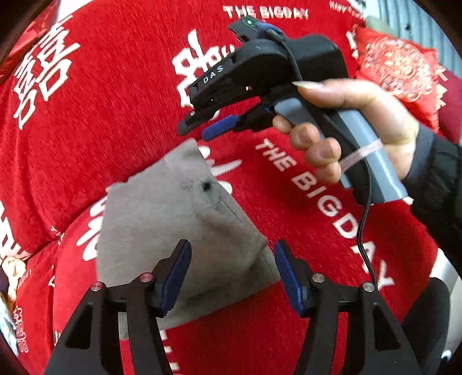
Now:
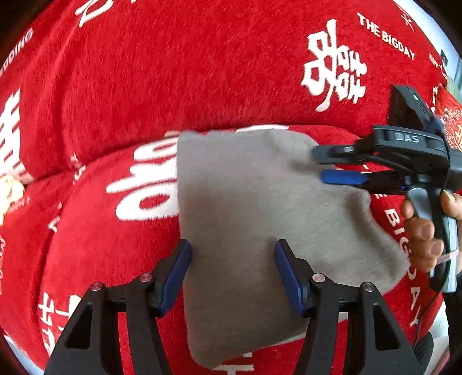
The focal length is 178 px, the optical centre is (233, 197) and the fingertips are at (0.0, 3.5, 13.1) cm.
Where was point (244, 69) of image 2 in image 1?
[131, 119]
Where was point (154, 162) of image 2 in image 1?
[102, 214]
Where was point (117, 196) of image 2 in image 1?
[84, 246]
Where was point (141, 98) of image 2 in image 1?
[76, 172]
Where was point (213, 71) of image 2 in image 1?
[111, 133]
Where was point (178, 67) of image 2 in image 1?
[89, 140]
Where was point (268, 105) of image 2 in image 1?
[164, 136]
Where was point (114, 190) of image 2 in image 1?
[81, 243]
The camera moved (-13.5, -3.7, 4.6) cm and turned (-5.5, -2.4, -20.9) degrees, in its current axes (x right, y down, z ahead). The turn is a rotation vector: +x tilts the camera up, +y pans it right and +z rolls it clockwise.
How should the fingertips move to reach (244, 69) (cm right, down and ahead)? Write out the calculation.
In image 1: (131, 119)
Lens distortion: too large to triangulate
Depth by eye ≈ 22.9 cm
Right of the camera ≈ 1.8 cm
Down from the camera ≈ -20.3 cm
Offset = (right, down, depth) - fingertips = (1.8, -20.3, 22.9) - (0.0, 3.5, 13.1) = (1.8, -23.8, 9.8) cm
Is that point where the fingertips would close? no
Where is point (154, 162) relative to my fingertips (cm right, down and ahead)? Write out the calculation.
In image 1: (102, 214)
Lens distortion: too large to triangulate
Depth by eye ≈ 28.1 cm
Right of the camera ≈ -13.5 cm
Down from the camera ≈ -5.9 cm
Offset = (right, down, depth) - fingertips = (-13.5, -5.9, 28.1) - (0.0, 3.5, 13.1) = (-13.5, -9.4, 15.0) cm
Is that point where the fingertips would close? no
